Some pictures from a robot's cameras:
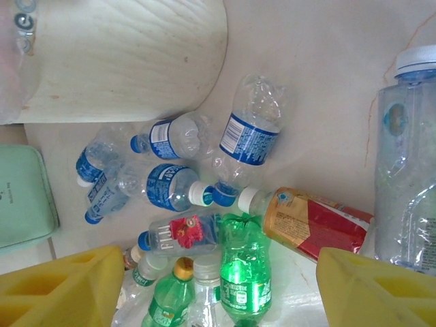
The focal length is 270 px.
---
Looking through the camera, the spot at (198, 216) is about 13.8 inches away.
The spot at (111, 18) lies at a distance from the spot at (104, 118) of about 4.8 inches.
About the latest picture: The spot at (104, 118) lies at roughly 11.9 inches from the camera.
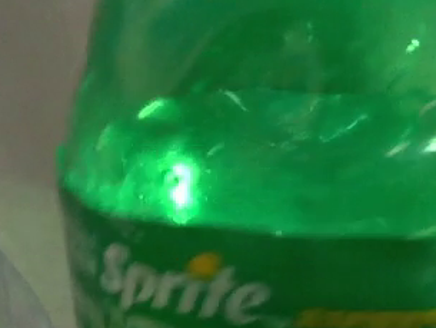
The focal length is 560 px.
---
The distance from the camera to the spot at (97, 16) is 3.8 inches.
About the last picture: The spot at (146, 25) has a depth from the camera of 3.7 inches.
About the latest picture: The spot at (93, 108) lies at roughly 4.0 inches from the camera.
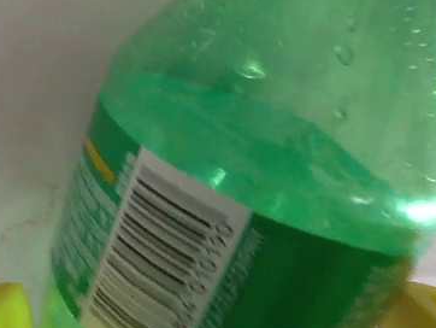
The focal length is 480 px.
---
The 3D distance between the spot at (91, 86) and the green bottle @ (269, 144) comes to 2.2 inches.
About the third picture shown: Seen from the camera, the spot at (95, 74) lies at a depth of 4.2 inches.
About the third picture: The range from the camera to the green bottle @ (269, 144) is 2.6 inches.
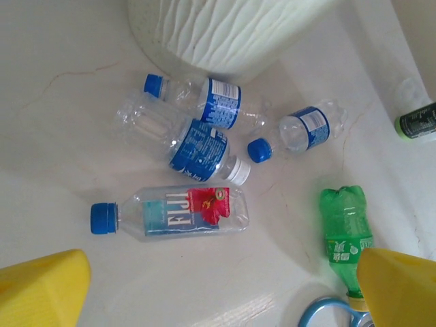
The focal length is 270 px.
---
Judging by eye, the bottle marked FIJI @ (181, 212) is 10.7 inches from the camera.
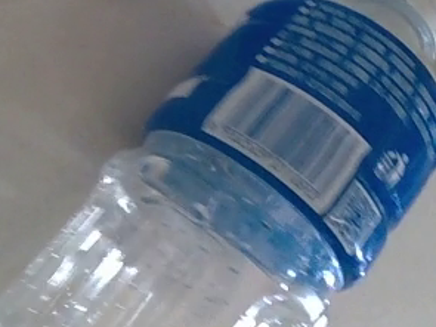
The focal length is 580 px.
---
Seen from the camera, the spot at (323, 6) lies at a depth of 5.2 inches.
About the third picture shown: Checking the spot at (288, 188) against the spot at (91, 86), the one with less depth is the spot at (288, 188).
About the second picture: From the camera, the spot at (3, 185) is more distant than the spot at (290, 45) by 1.2 inches.
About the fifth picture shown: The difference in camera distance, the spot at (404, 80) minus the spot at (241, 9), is -2.0 inches.
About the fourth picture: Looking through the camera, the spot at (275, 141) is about 14.4 inches away.
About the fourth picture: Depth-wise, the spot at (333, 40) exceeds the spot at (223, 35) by 9.7 inches.
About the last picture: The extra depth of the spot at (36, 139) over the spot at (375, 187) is 1.1 inches.
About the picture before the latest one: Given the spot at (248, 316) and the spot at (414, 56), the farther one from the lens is the spot at (414, 56).
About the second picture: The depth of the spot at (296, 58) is 3.3 inches.
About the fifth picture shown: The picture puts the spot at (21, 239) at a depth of 5.8 inches.
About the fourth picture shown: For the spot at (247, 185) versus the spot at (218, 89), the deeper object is the spot at (247, 185).
